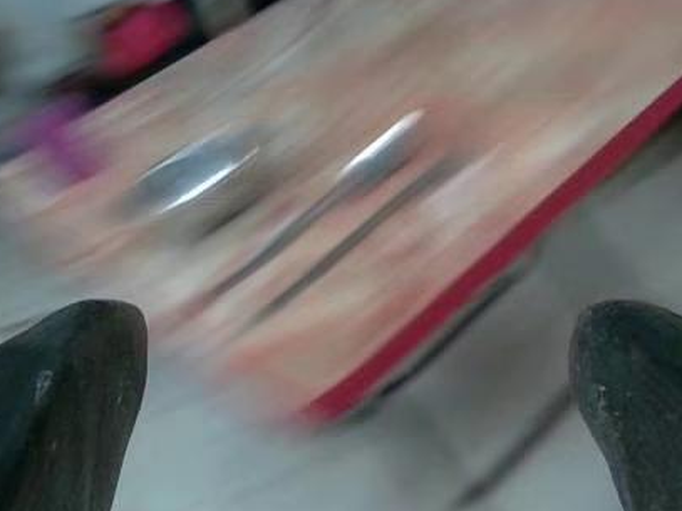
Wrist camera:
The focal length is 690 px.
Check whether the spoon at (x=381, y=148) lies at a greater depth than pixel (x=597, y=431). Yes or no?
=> Yes
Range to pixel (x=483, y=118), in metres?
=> Approximately 0.477 metres
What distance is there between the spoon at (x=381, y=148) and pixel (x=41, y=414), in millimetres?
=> Approximately 413 millimetres
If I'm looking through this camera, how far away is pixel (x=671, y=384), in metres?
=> Approximately 0.075 metres
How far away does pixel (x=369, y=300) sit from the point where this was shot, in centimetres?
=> Approximately 35.4 centimetres
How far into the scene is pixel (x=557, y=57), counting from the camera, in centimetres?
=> Approximately 52.0 centimetres
